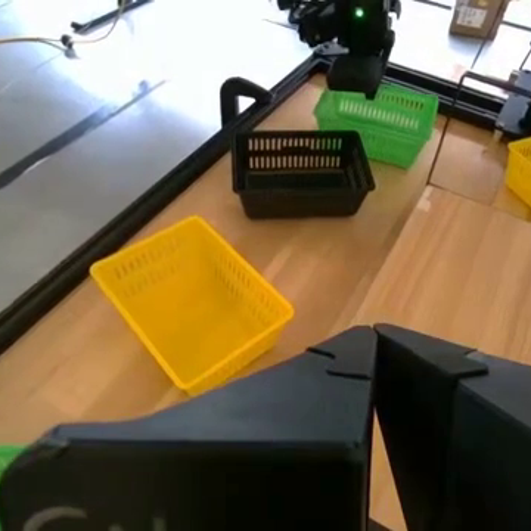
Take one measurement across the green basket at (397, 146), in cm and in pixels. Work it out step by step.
Physical span: about 16.0 cm
Opposite edges: (317, 104), (429, 135)
Span in pixels = sqrt((429 - 317)^2 + (135 - 104)^2) = 116 px
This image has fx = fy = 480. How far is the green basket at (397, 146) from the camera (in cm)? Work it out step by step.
Distance from the camera = focal length * physical span / span in pixels = 480 * 16.0 / 116 = 66.2 cm
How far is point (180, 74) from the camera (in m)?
2.300
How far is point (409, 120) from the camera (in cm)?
67.0
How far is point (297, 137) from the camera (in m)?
0.593
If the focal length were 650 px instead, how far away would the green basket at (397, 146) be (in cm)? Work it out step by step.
Distance from the camera = focal length * physical span / span in pixels = 650 * 16.0 / 116 = 89.7 cm
